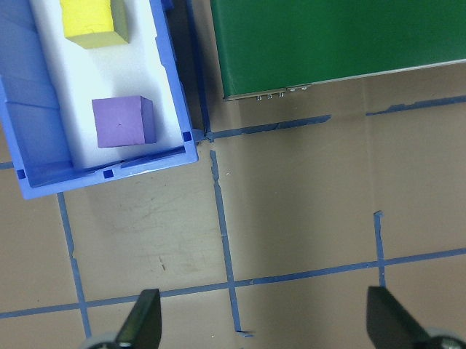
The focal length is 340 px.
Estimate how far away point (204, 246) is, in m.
0.531
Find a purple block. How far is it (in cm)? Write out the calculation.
Location: (122, 121)
Edges: (96, 124), (154, 118)
Apparent size = sqrt((154 - 96)^2 + (124 - 118)^2) = 58 px
Actual size: about 7.4 cm
Depth = focal length * actual size / apparent size = 340 * 7.4 / 58 = 43.4 cm
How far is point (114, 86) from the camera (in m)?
0.467
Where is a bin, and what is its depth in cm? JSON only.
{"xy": [29, 139], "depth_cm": 39.4}
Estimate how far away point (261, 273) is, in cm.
53.6
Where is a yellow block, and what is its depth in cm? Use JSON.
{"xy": [91, 20], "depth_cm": 40.0}
